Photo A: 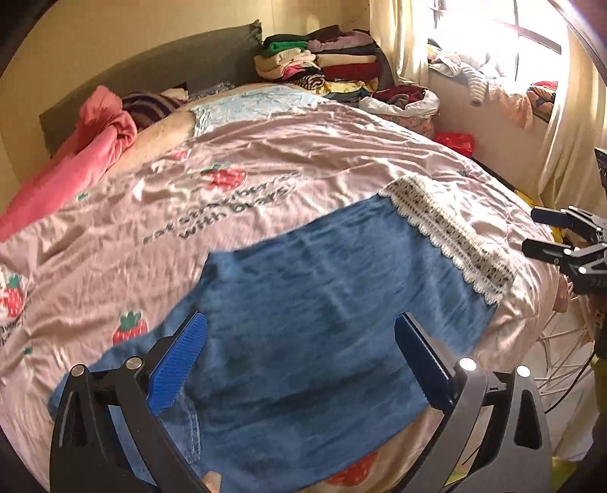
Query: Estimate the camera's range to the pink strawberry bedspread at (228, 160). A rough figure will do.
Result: Approx. 419 millimetres
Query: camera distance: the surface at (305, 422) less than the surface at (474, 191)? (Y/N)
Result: Y
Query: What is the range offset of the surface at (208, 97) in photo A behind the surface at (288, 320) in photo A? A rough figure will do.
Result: Approx. 1077 millimetres
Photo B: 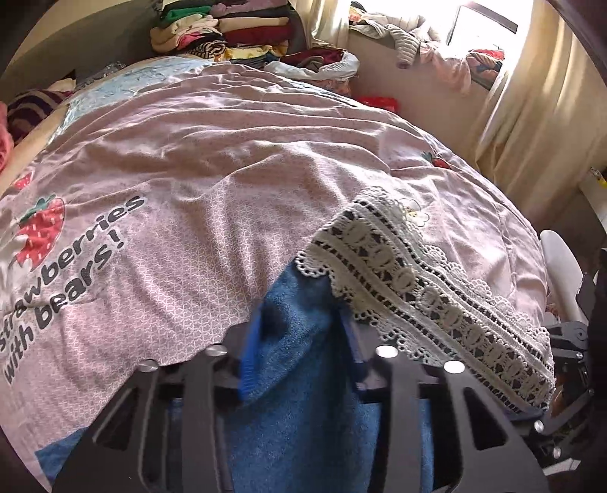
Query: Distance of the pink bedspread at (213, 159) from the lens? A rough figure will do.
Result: Approx. 181 millimetres
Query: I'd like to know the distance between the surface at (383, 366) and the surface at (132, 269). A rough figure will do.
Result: Approx. 148 millimetres
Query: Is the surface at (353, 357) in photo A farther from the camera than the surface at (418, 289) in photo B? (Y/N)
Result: Y
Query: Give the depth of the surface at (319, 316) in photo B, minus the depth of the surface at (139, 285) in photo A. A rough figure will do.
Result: -134 millimetres
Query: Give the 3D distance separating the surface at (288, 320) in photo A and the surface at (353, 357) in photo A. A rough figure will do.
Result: Approx. 60 millimetres
